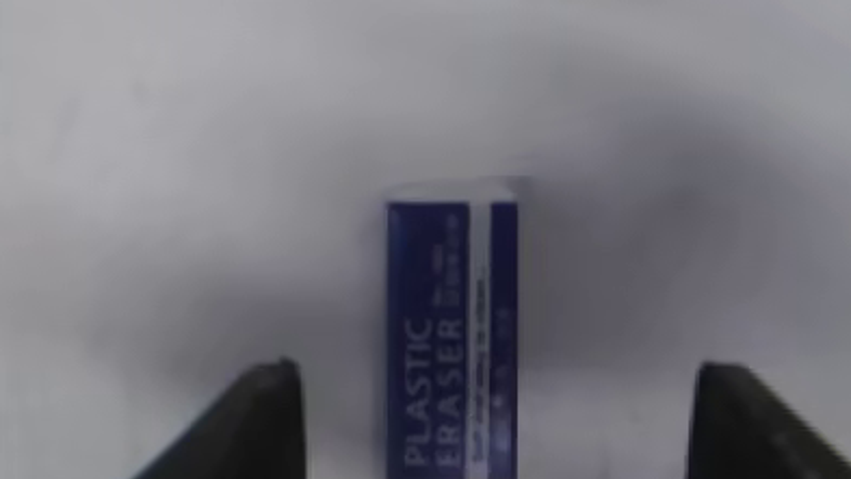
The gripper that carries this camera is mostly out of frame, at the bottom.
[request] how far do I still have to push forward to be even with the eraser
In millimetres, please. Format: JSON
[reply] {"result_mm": 35}
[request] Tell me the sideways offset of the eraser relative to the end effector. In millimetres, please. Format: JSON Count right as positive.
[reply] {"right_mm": -5}
